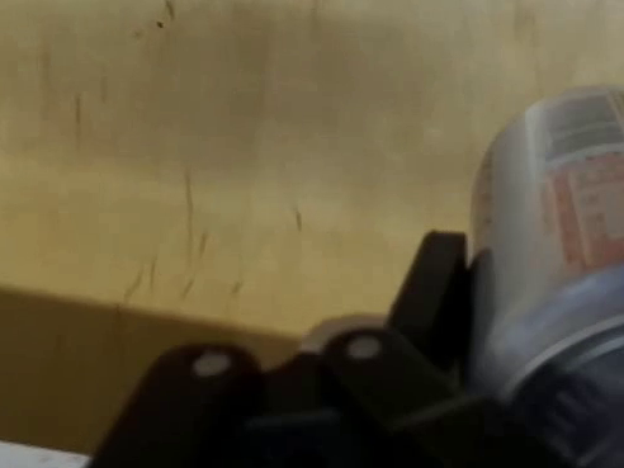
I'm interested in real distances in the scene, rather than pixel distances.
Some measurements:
The spot at pixel (476, 127) lies at a distance from the spot at pixel (234, 0) of about 9 cm.
As far as I can tell, the spot at pixel (476, 127) is 32 cm from the camera.
Relative to the camera, the spot at pixel (234, 0) sits at a depth of 32 cm.
The distance between the lens and the spot at pixel (88, 121) is 34 cm.
The spot at pixel (453, 122) lies at roughly 32 cm from the camera.
In camera coordinates, the spot at pixel (426, 79) has a depth of 32 cm.
